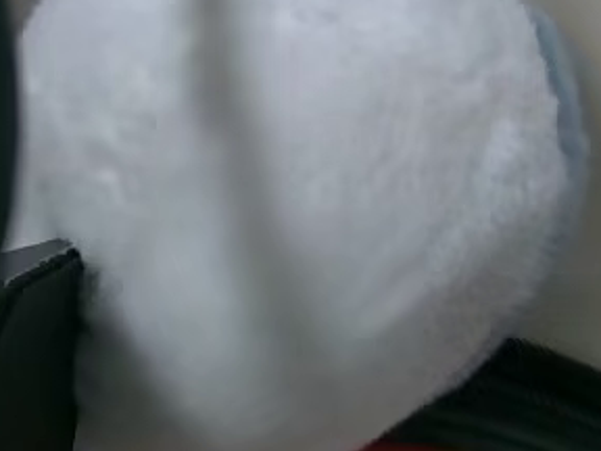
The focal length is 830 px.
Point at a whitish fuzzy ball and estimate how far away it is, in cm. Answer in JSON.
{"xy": [291, 214], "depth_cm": 8.5}
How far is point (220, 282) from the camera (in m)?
0.088
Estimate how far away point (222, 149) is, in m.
0.087
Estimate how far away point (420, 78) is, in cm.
8.9
